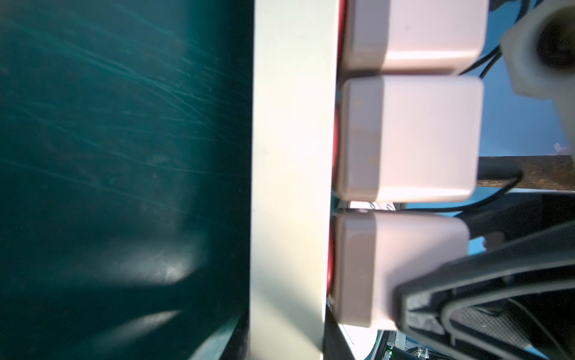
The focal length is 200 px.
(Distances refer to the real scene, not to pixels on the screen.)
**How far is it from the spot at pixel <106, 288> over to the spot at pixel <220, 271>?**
4.0 centimeters

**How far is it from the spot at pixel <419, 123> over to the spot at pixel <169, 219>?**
8.9 centimeters

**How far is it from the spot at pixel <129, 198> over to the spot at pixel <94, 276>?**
2.3 centimeters

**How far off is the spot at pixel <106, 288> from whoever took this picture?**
6.1 centimeters

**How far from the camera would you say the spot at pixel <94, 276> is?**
5.9 centimeters

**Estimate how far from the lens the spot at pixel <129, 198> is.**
6.4 centimeters

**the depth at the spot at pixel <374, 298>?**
7.6 centimeters

